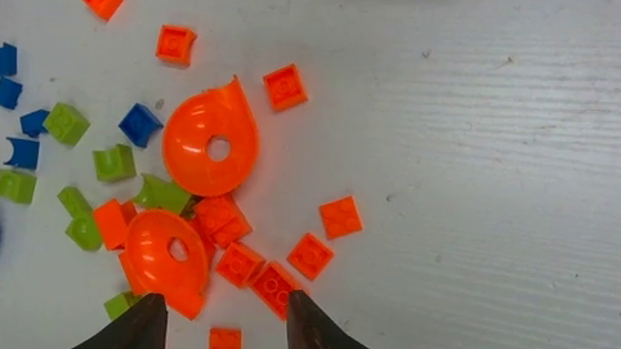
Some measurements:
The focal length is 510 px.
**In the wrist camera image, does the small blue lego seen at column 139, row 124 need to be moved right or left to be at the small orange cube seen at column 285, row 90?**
right

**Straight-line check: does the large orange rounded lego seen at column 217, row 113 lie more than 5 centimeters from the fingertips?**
Yes.

